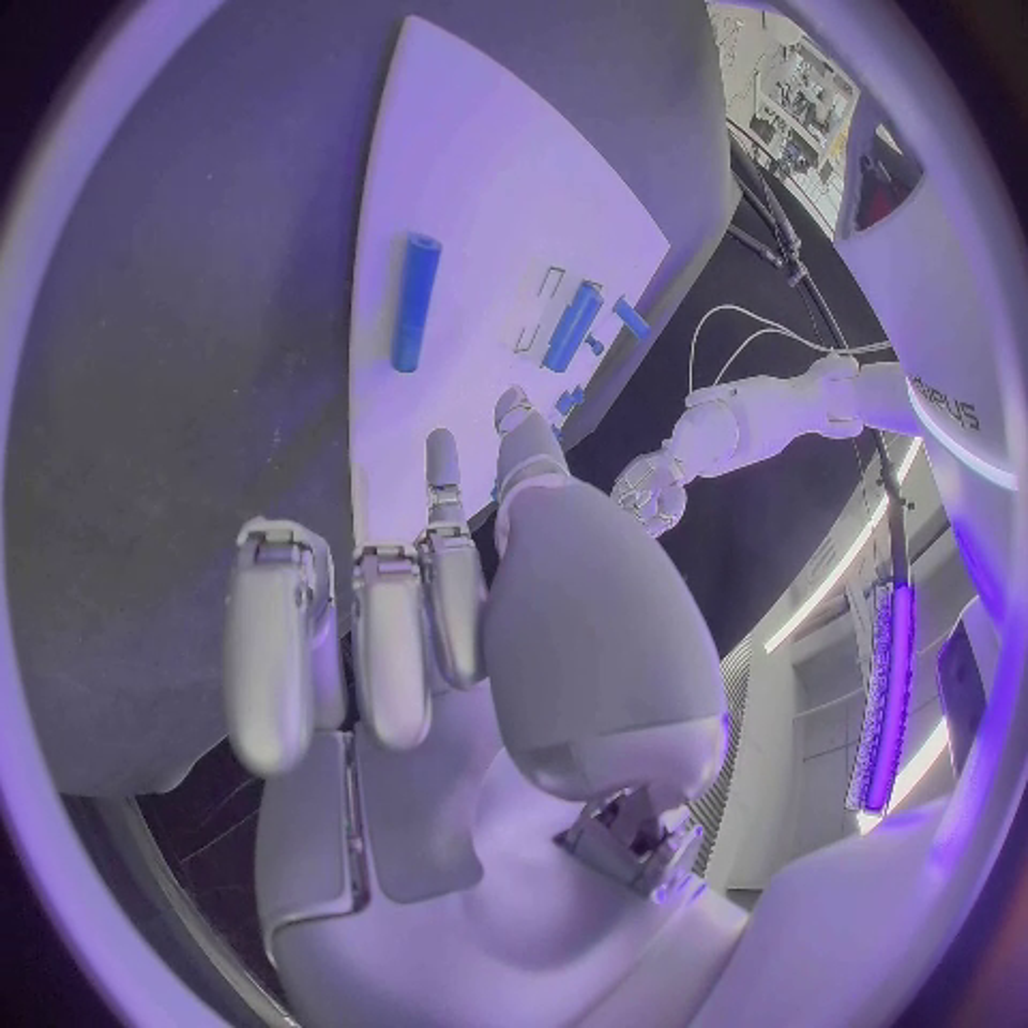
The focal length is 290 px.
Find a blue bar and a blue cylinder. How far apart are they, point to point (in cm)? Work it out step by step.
Blue bar: pixel (579, 315), depth ≈ 18.7 cm
Blue cylinder: pixel (422, 255), depth ≈ 9.0 cm
Gap in the image plane ≈ 9.3 cm
Depth gap = 18.7 - 9.0 = 9.7 cm
Straight-line distance = sqrt(gap in the image plane^2 + depth gap^2) = sqrt(9.3^2 + 9.7^2) = 13.4 cm
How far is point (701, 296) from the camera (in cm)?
56.3
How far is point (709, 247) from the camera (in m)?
0.431
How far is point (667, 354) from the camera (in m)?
0.675
